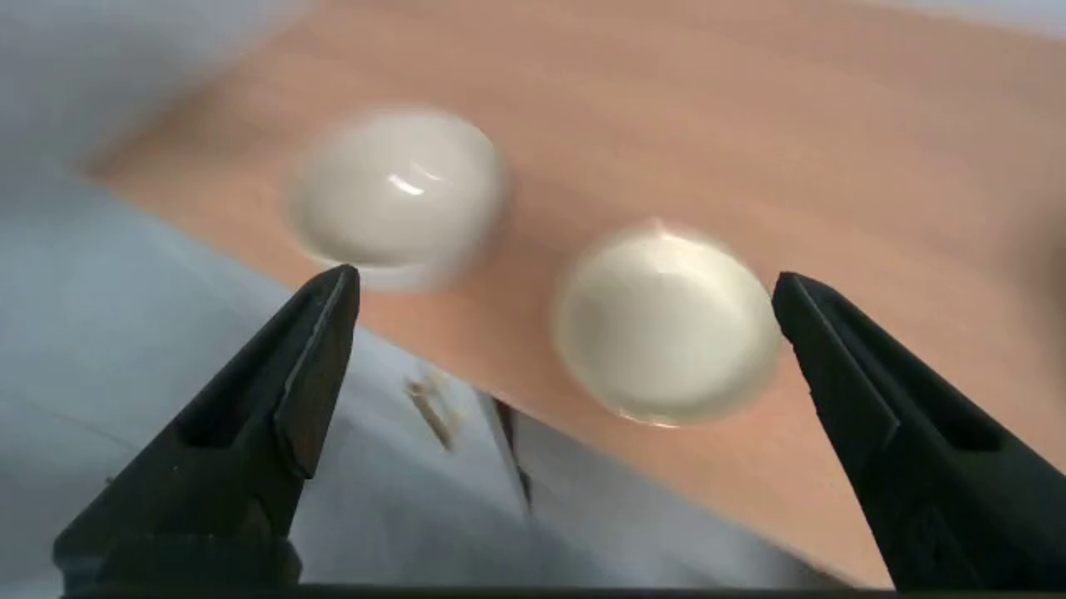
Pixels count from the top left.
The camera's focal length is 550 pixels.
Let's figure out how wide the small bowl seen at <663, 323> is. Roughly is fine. about 15 centimetres
